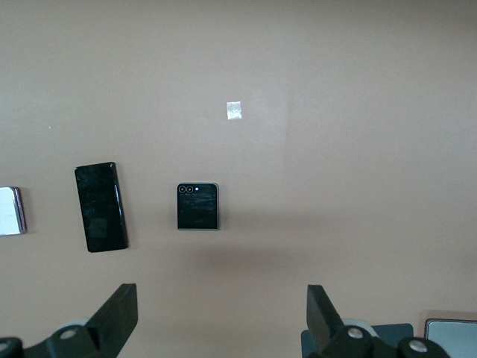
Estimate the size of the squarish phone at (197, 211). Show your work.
Real size ≈ 8.4 cm
Edges: (197, 183), (197, 230)
Size in the image = 230 - 183 = 47 px
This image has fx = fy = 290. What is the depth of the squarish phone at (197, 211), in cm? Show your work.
Depth = focal length × real size / size in the image = 290 × 8.4 / 47 = 51.8 cm
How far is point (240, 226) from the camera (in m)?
0.519
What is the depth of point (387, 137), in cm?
49.8
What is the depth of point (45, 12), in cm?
49.0
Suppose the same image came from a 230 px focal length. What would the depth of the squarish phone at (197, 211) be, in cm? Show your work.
Depth = focal length × real size / size in the image = 230 × 8.4 / 47 = 41.1 cm
